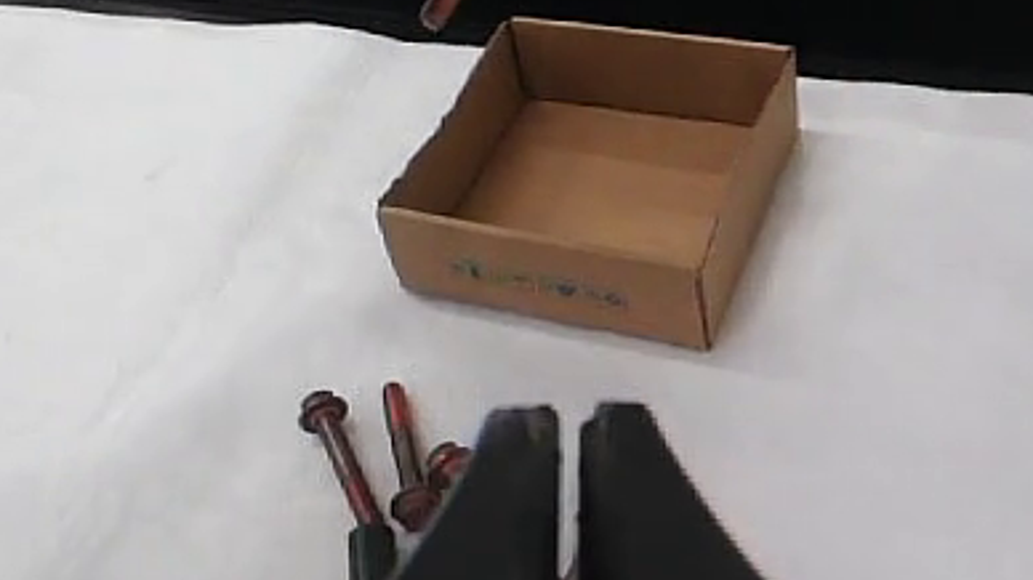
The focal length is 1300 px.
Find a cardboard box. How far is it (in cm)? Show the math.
Location: (589, 187)
Opposite edges: (431, 139), (768, 203)
Apparent size = √((768 - 431)² + (203 - 139)²) = 343 px
Physical size ≈ 15.9 cm
Depth = focal length · physical size / apparent size = 1300 · 15.9 / 343 = 60.3 cm
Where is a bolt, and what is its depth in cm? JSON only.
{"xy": [323, 419], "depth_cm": 52.9}
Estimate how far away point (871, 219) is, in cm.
57.8
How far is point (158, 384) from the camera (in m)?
0.57
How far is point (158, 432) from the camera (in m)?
0.55
